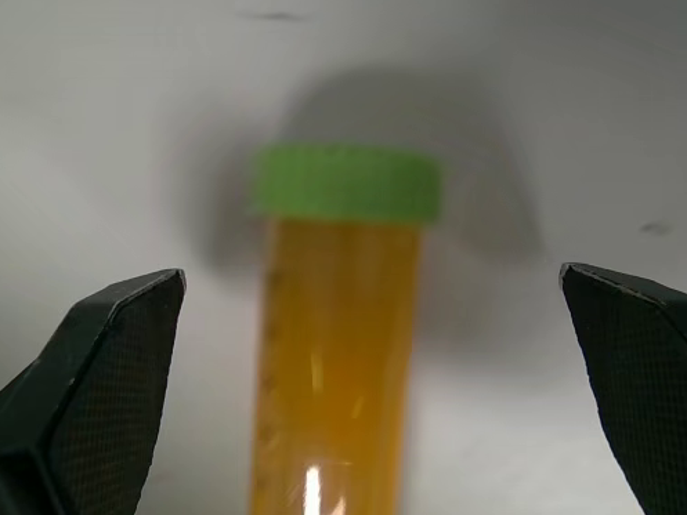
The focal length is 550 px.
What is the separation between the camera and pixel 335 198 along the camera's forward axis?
9.4 cm

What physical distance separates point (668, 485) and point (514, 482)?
0.044 meters

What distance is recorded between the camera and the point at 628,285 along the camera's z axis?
0.271 feet

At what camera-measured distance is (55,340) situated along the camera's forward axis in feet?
0.216

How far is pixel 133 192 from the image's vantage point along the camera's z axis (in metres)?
0.122

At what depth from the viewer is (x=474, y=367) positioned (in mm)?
112

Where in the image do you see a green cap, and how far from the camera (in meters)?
(349,184), 0.094 meters

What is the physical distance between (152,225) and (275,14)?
0.055 m

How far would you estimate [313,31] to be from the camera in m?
0.118

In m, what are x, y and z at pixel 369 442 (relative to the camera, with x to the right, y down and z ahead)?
(0.005, 0.034, 0.103)

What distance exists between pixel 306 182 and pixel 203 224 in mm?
36

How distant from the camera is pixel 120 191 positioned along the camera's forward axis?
12.2 centimetres

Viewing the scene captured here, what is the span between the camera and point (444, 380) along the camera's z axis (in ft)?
0.373

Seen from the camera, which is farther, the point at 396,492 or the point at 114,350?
the point at 396,492

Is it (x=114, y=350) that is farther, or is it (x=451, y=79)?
(x=451, y=79)

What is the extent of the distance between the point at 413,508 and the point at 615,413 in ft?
0.172

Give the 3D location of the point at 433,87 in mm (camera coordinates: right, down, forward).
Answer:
(19, -37, 117)
